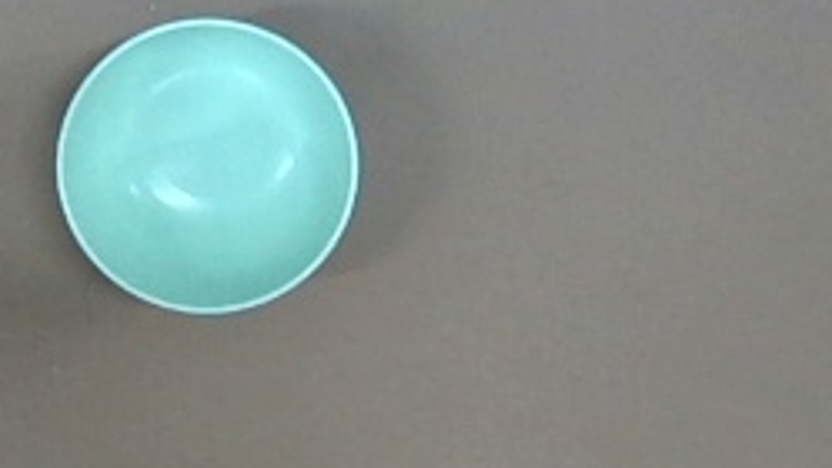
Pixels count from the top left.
Is the breadth of the green bowl smaller than 20 cm? Yes or no? Yes
Please report the distance between the lens and the green bowl. A rough figure will do. As far as I can tell, the green bowl is 61 cm from the camera.
